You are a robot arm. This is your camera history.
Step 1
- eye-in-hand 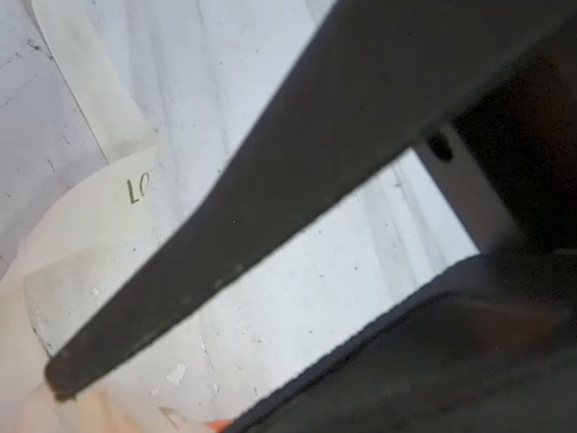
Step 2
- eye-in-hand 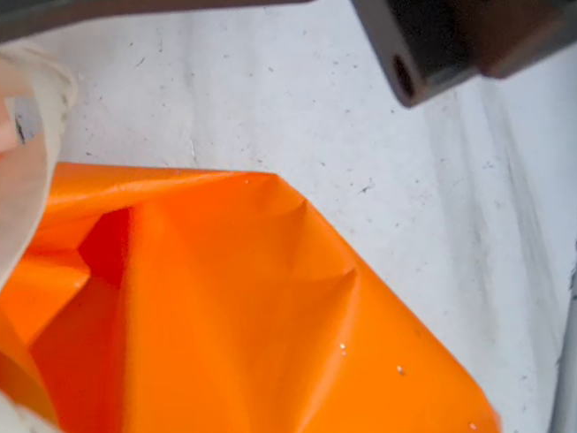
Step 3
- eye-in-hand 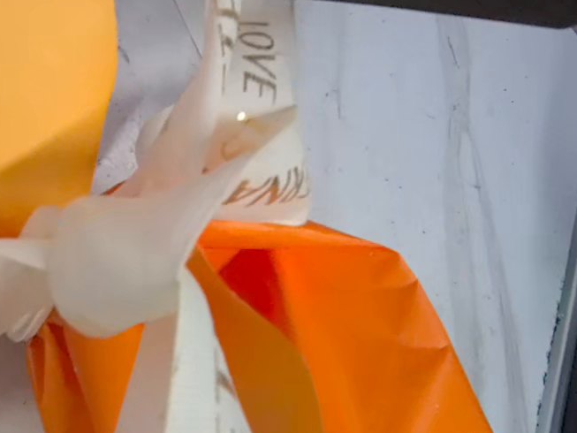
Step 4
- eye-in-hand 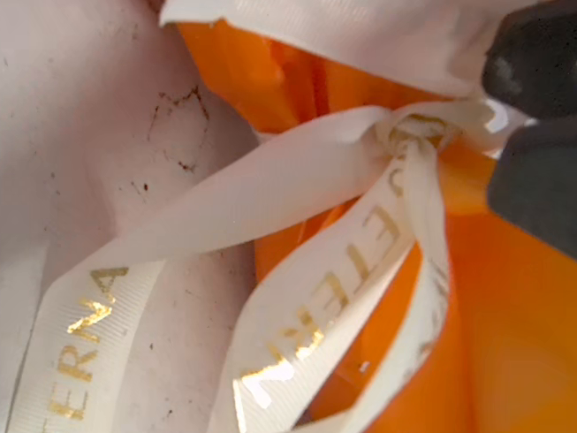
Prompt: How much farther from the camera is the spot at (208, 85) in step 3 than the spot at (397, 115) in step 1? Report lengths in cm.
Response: 8.5 cm

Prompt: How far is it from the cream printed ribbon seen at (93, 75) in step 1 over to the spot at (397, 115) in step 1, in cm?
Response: 22.6 cm

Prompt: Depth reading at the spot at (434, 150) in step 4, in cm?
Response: 13.3 cm

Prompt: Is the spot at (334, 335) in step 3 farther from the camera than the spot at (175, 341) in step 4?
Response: Yes

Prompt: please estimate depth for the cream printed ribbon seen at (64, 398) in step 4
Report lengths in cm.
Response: 12.7 cm

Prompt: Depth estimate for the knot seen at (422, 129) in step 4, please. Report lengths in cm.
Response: 13.3 cm

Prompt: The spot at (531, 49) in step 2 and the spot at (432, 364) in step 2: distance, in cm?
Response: 10.1 cm

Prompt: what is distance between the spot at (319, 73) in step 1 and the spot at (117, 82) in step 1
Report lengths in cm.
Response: 22.4 cm

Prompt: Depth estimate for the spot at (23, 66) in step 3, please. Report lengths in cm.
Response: 10.8 cm

